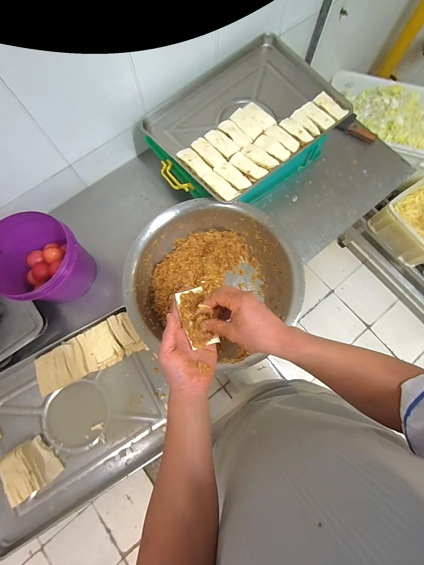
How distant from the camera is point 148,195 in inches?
34.65

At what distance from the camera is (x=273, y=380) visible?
101.7cm

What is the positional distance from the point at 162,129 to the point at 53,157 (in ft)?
1.108

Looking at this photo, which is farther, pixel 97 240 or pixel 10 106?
pixel 97 240

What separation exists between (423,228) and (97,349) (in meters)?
1.733

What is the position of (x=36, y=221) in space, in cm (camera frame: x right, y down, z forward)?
(-52.6, -18.3, 71.9)

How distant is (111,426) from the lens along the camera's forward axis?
68.1cm

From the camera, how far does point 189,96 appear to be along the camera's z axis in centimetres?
77.9

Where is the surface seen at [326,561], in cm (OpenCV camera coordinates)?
(9.4, 23.0, 19.7)

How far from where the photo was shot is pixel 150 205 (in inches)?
34.49

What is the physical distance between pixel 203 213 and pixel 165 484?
2.024 feet

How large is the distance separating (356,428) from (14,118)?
954 millimetres

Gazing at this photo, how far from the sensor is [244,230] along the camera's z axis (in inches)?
30.40

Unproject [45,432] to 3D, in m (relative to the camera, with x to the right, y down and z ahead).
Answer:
(-0.472, 0.423, 0.680)

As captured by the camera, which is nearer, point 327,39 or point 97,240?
point 97,240

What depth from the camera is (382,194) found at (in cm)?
88.1

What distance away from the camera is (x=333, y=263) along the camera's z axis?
164.6 centimetres

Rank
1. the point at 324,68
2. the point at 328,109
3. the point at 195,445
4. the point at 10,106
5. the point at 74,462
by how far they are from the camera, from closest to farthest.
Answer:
the point at 195,445
the point at 10,106
the point at 74,462
the point at 328,109
the point at 324,68

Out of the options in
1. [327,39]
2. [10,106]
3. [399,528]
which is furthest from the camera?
[327,39]

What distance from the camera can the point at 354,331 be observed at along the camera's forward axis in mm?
1478

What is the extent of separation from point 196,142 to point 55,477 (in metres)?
1.031

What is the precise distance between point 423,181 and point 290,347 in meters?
1.620

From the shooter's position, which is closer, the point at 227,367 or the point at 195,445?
the point at 195,445
